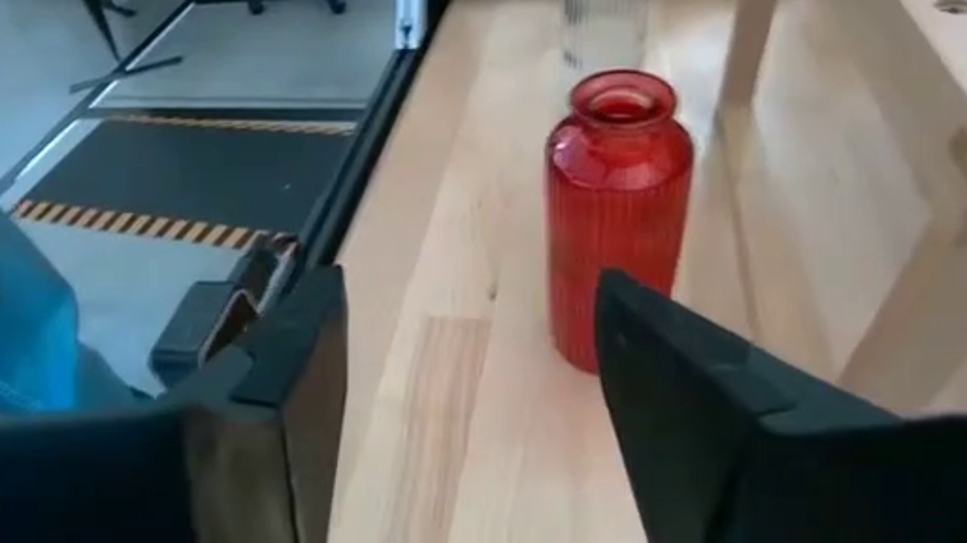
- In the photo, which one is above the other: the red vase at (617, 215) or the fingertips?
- The red vase at (617, 215)
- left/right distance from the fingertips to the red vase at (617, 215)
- Right 6 centimetres
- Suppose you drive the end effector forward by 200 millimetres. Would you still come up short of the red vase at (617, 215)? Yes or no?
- No
